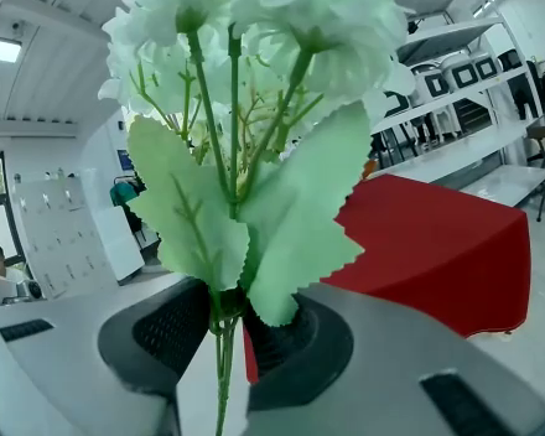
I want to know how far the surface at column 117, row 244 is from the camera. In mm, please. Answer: ~2106 millimetres
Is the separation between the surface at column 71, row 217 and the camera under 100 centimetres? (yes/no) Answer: no
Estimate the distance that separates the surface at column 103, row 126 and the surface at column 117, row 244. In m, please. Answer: ~2.334 metres
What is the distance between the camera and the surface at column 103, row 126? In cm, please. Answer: ~231.7 centimetres
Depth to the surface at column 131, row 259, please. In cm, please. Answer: ~229.4 centimetres
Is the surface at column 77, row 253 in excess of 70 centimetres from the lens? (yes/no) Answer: yes
